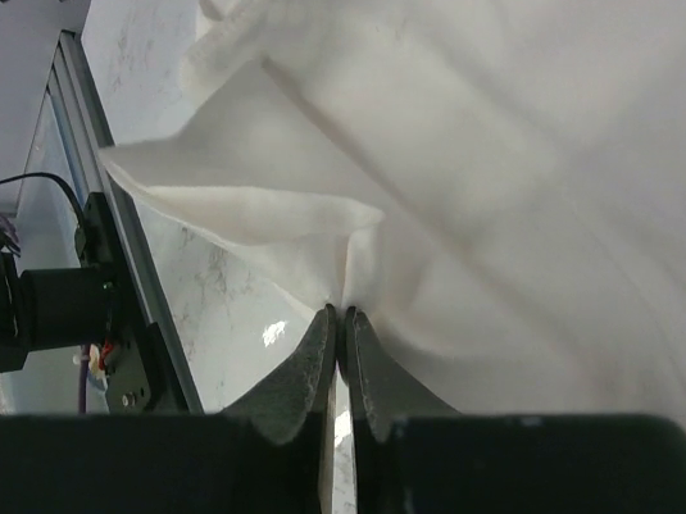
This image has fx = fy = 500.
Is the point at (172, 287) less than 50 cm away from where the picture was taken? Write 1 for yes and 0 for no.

1

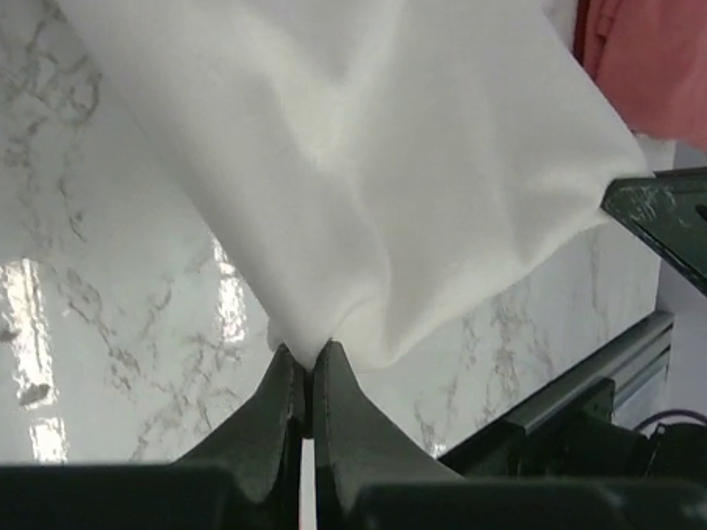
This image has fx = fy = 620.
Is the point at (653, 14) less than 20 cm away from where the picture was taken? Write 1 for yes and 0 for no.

0

